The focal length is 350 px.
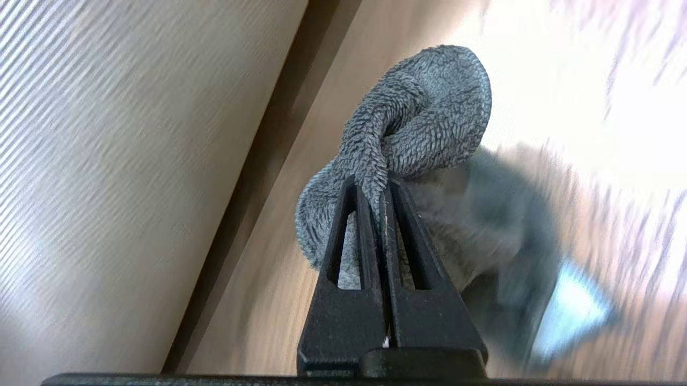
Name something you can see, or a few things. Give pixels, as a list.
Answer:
- fluffy grey cloth (424,118)

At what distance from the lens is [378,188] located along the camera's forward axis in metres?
0.110
